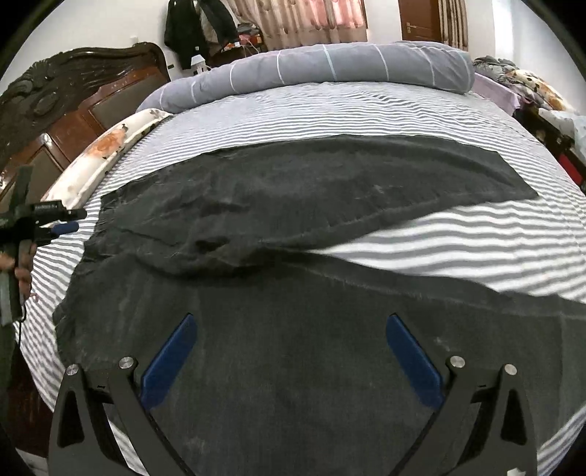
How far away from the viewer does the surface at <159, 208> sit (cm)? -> 29.1 cm
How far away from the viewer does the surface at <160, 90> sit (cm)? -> 73.3 cm
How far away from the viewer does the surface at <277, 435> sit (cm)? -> 12.3 cm
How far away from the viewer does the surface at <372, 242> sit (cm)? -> 20.8 cm
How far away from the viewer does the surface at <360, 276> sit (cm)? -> 19.0 cm
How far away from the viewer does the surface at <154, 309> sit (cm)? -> 19.9 cm
